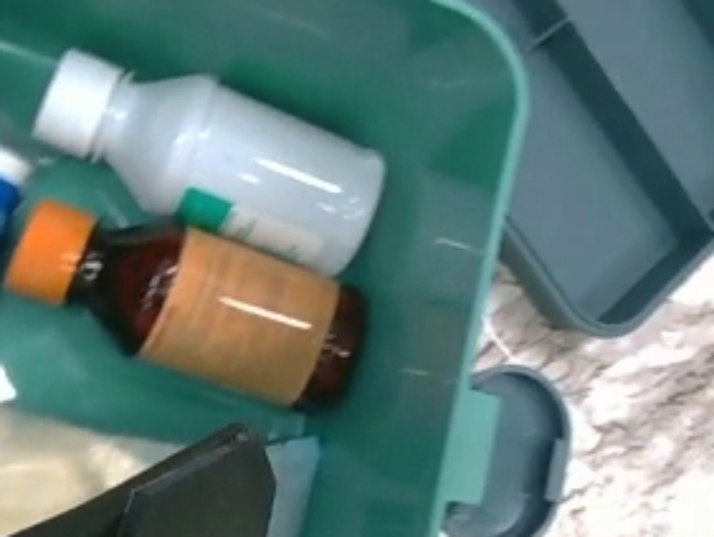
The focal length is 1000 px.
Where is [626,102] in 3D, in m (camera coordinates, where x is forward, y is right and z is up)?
(0.382, 0.106, 0.066)

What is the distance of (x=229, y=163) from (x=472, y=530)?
133 mm

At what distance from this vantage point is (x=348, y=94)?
311 mm

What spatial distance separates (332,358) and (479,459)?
0.278 ft

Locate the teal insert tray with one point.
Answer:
(558,29)

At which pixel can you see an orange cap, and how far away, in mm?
(49,252), 297 mm

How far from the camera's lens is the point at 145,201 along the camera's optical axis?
1.037ft

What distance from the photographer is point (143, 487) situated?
0.385 feet

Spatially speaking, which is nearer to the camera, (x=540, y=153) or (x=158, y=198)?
(x=158, y=198)

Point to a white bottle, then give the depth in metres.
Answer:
[216,155], 0.308 metres

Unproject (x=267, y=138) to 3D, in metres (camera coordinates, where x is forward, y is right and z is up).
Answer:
(0.314, -0.026, 0.039)

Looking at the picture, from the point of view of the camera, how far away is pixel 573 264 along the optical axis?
0.39 meters

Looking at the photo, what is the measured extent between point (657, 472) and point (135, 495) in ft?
1.04

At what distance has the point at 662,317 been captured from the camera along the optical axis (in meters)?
0.40

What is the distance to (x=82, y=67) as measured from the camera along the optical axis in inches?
12.07

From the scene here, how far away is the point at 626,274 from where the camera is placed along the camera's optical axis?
394mm

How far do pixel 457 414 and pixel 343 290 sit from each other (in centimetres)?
9.4

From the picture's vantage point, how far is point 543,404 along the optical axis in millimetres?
257
